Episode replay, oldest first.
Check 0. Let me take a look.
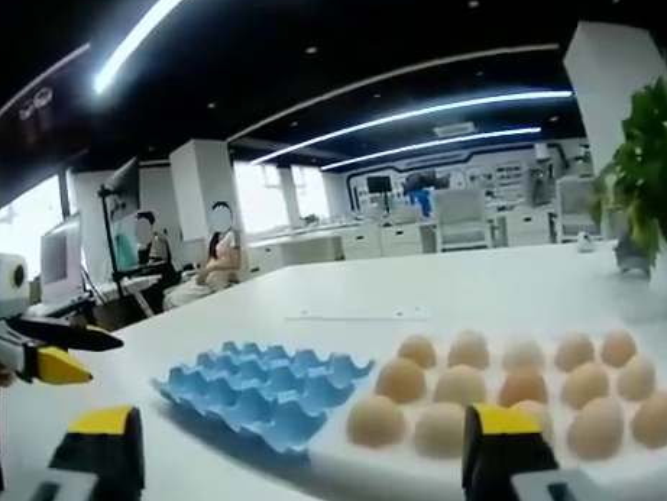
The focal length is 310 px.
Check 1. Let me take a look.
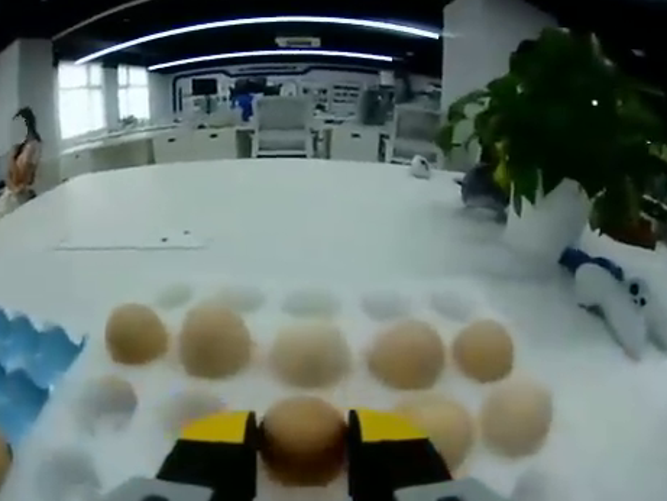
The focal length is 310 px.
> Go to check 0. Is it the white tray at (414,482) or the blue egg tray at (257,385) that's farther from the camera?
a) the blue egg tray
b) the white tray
a)
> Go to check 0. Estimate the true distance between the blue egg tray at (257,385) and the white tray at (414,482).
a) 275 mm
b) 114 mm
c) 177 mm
c)
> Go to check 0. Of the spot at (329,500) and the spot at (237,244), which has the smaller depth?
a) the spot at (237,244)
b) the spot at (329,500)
b)
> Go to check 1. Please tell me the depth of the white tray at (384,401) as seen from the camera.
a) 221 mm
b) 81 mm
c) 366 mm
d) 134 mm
d)
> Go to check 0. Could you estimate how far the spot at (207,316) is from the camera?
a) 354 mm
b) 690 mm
b)
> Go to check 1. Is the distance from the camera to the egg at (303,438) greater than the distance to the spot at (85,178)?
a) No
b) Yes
a)
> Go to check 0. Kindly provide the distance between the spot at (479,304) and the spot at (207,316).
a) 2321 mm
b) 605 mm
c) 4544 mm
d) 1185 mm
b)
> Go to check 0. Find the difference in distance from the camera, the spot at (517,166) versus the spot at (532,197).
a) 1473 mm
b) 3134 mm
b)
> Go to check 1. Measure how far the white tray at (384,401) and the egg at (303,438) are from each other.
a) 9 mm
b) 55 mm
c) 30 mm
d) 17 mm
b)
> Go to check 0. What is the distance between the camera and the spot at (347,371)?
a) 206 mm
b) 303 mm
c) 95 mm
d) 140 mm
b)
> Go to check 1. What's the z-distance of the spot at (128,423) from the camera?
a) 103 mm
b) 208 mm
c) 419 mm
a)
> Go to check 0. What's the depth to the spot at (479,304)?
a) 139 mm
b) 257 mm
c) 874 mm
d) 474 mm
d)
